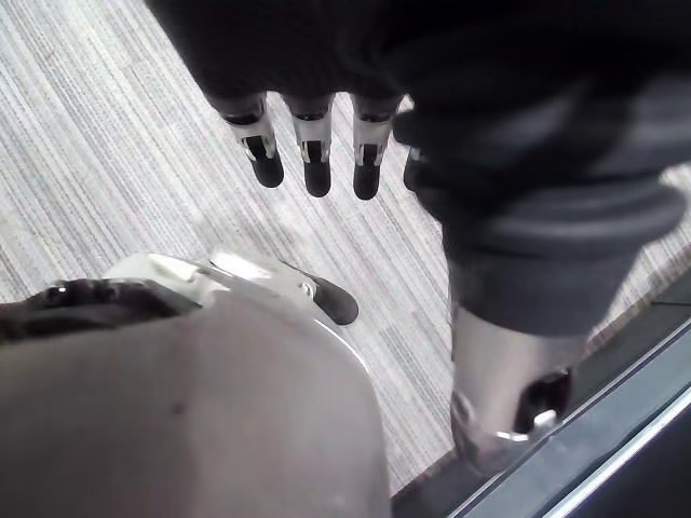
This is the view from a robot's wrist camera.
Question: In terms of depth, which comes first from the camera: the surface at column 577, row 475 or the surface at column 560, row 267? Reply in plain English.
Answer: The nearer one is the surface at column 560, row 267.

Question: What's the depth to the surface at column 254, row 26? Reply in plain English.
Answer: The depth is 6.9 centimetres.

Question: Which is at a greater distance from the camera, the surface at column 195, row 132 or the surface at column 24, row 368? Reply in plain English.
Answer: The surface at column 195, row 132 is the more distant one.

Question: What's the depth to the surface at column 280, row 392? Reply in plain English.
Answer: It's roughly 14.0 centimetres from the lens.

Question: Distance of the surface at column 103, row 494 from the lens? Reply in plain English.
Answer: 7.9 centimetres.

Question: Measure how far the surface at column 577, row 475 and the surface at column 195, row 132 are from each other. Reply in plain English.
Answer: Looks like 85.0 centimetres.

